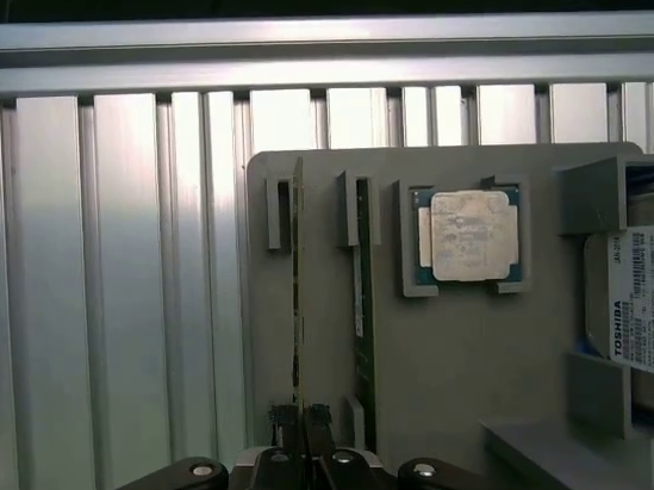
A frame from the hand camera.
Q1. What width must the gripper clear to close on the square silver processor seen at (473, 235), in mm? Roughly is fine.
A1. approx. 42 mm

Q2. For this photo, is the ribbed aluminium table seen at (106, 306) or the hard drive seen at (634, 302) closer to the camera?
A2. the hard drive

